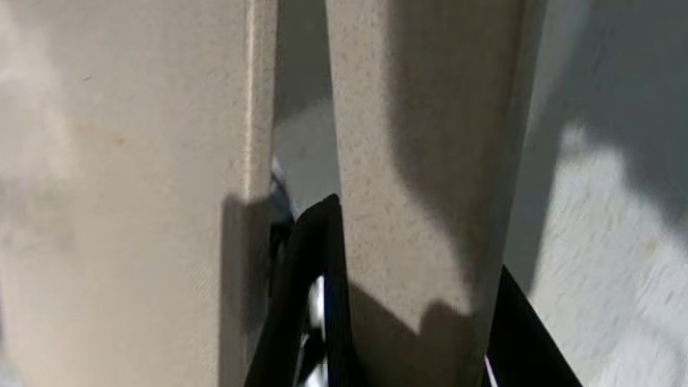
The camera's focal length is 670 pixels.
Need depth of the surface at (x=660, y=60) from the camera. (in cm)
33.9
what is distance of the surface at (x=571, y=22) to the camera
(in cm)
33.6
Estimate the camera's range to the surface at (x=614, y=152). (in cm)
35.4
How far are the surface at (x=571, y=22) and the surface at (x=660, y=60) from each other? (in cm)
4.9
Please tell me the depth of the surface at (x=664, y=198) as seen from the camera. (in cm)
36.0
What is the distance between the camera and the surface at (x=611, y=163)? (in cm)
35.7
What is the direct line distance between the surface at (x=611, y=163) and the surface at (x=614, y=152)? (in cm)
0.6
